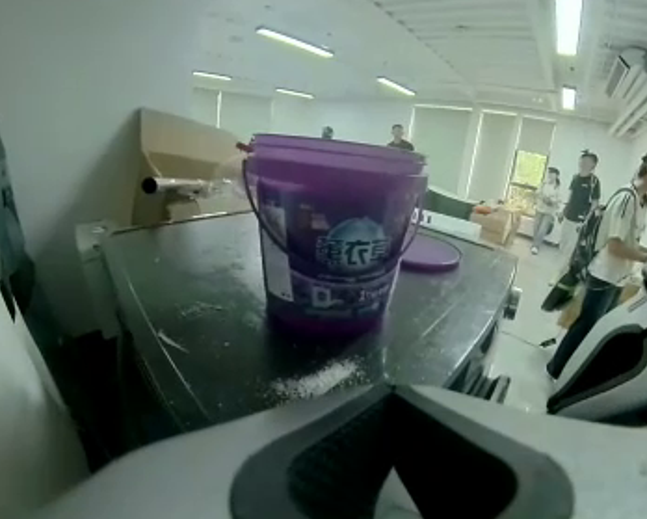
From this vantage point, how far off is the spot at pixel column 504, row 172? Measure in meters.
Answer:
3.92m.
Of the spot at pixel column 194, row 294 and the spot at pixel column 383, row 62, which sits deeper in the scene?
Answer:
The spot at pixel column 383, row 62.
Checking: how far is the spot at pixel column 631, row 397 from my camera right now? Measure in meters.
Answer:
0.09m.
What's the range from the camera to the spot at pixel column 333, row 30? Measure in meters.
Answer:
2.94m.
